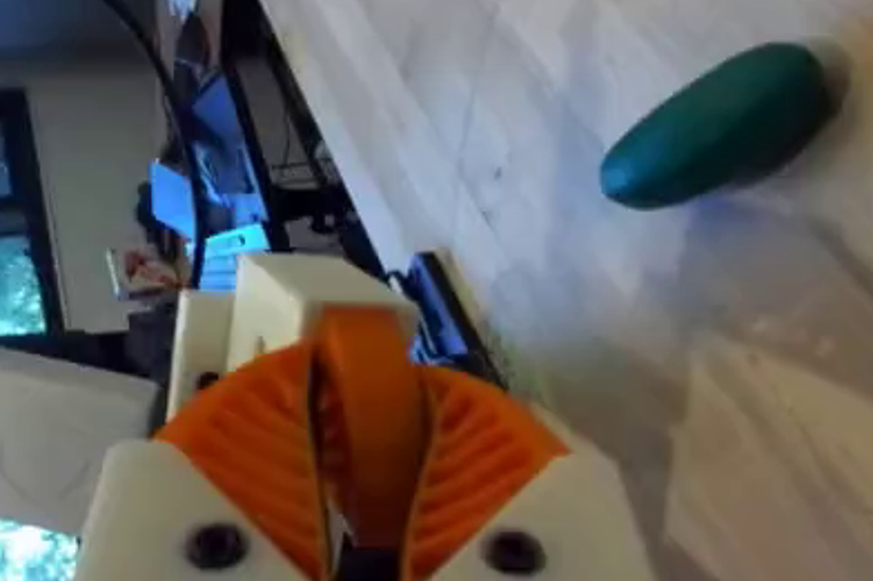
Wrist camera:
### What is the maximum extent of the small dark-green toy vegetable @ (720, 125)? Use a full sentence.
From one end to the other, the small dark-green toy vegetable @ (720, 125) is roughly 77 millimeters.

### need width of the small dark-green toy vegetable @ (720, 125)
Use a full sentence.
To fit around the small dark-green toy vegetable @ (720, 125), the fingers should spread 38 millimeters.

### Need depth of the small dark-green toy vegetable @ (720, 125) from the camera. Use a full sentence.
The camera is separated from the small dark-green toy vegetable @ (720, 125) by 241 millimeters.

